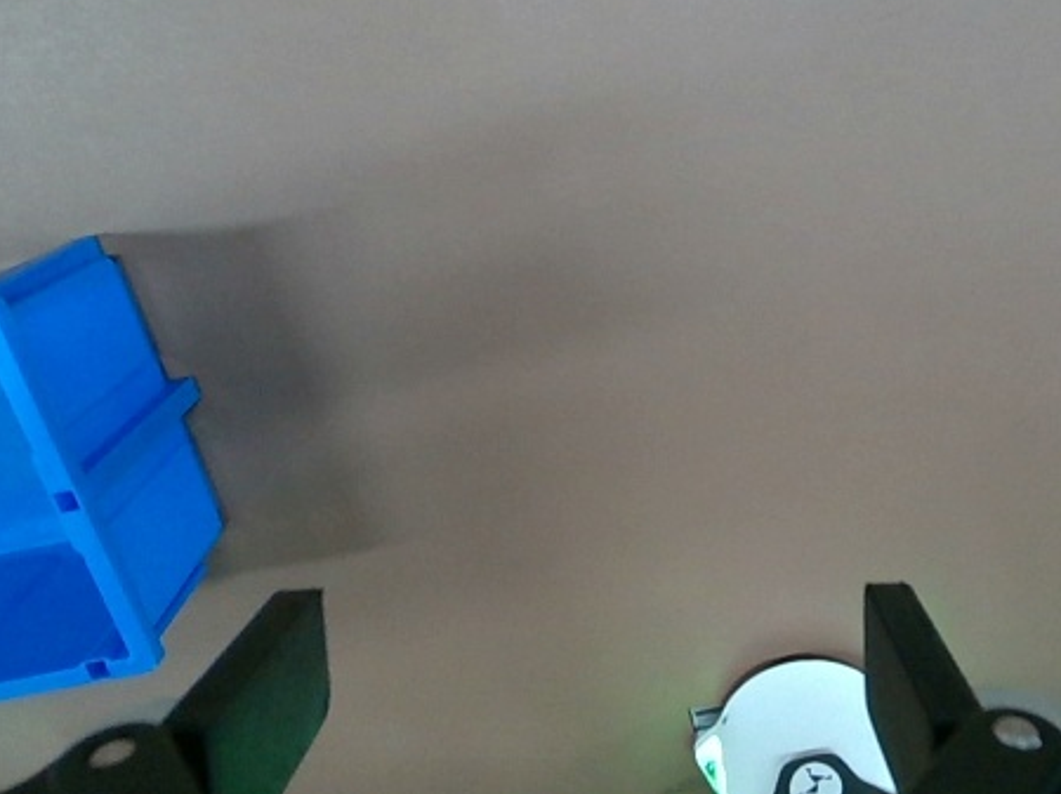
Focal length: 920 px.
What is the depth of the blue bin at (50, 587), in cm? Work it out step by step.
Actual size ~ 26.9 cm
Opposite edges: (58, 253), (58, 686)
Size in the image = 686 - 253 = 433 px
Depth = focal length * actual size / size in the image = 920 * 26.9 / 433 = 57.2 cm
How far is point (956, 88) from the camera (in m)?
0.602
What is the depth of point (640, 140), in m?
0.611
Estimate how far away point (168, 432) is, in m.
0.640
